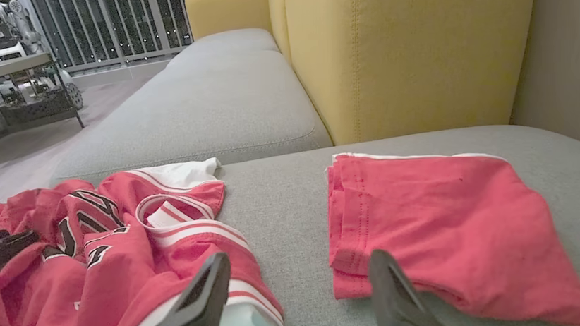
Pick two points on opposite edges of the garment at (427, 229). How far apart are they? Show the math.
True span ≈ 15.1 cm
Opposite edges: (329, 220), (560, 243)
Span in the image = √((560 - 329)² + (243 - 220)²) = 232 px
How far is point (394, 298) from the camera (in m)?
0.087
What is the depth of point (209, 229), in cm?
25.2
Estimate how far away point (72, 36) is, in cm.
303.2
